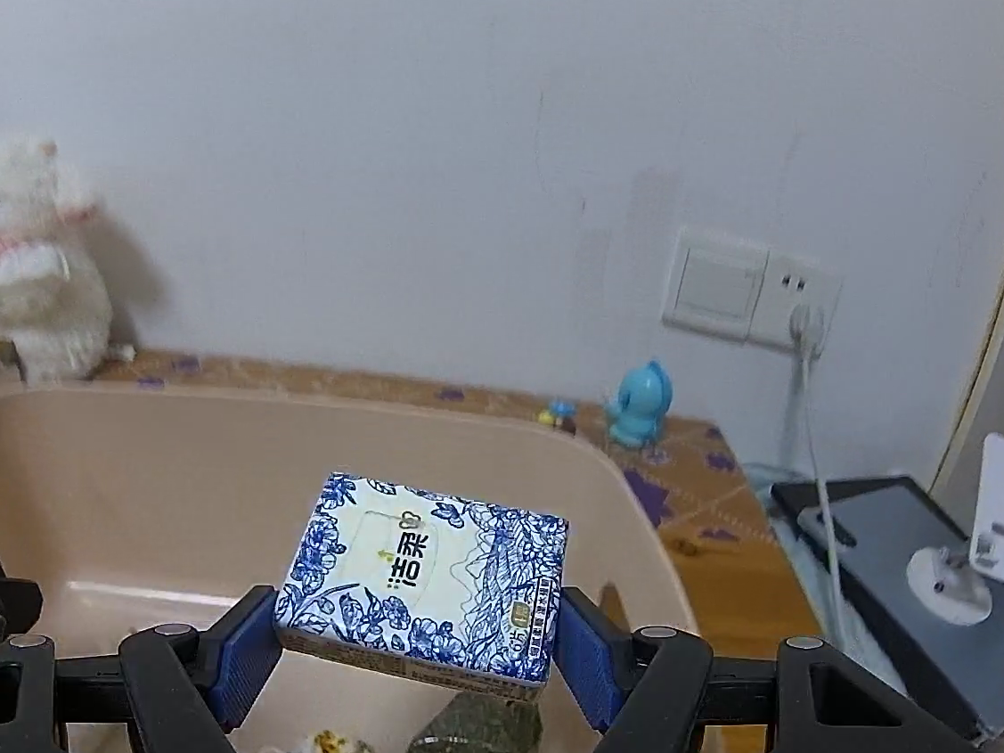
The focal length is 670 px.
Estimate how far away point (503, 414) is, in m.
0.568
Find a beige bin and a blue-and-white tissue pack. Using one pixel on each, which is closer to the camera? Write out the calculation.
Beige bin: at (147, 508), depth ≈ 31.4 cm
Blue-and-white tissue pack: at (404, 580), depth ≈ 13.6 cm
Compare the depths: 13.6 < 31.4
Closer to the camera: blue-and-white tissue pack
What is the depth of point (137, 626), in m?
0.314
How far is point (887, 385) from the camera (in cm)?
56.8
